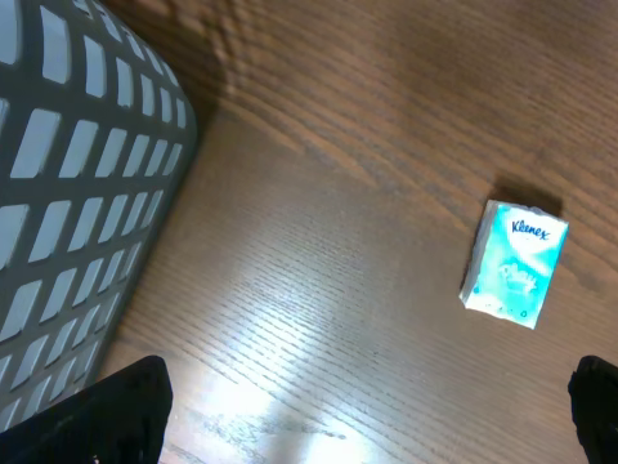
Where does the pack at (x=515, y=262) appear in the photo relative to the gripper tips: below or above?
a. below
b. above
b.
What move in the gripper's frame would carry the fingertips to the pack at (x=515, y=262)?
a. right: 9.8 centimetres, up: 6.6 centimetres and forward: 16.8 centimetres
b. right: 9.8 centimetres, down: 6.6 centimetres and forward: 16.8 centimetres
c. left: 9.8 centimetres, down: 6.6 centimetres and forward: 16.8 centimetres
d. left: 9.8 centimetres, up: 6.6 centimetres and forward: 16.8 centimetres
b.
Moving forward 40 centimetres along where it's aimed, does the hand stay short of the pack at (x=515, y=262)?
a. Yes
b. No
b.
